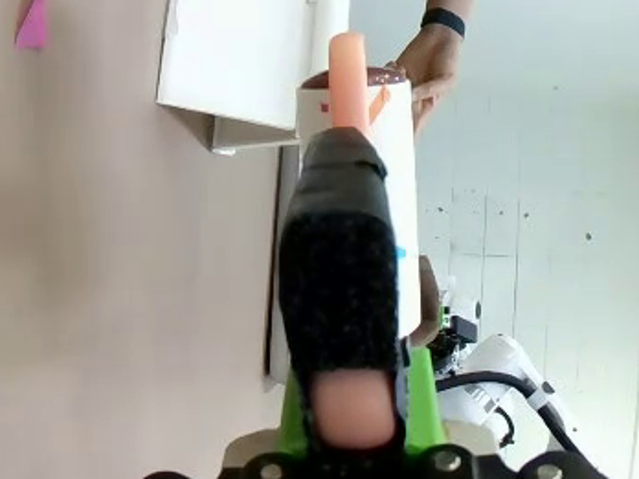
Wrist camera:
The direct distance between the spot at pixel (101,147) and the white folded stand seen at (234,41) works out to 4 inches.
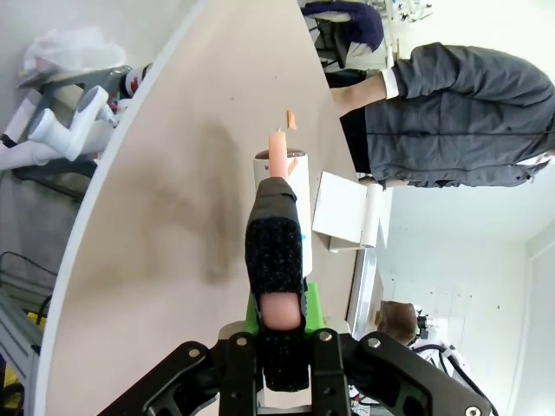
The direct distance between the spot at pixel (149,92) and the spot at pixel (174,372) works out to 6 inches.
